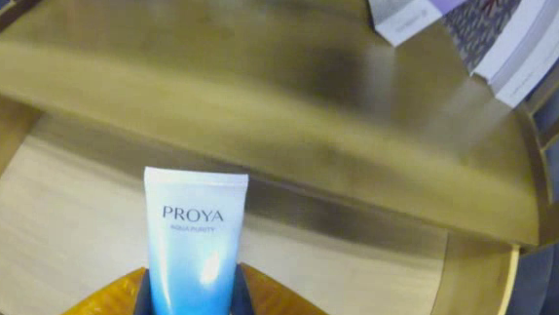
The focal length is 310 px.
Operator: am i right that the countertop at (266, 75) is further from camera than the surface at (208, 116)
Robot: Yes.
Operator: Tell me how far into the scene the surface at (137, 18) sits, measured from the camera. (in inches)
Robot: Around 8.7 inches.
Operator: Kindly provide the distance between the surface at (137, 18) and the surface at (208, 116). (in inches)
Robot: Around 5.4 inches.
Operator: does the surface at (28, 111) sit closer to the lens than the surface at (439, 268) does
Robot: Yes.
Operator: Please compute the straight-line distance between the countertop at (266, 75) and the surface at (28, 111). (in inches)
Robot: Around 10.0 inches.
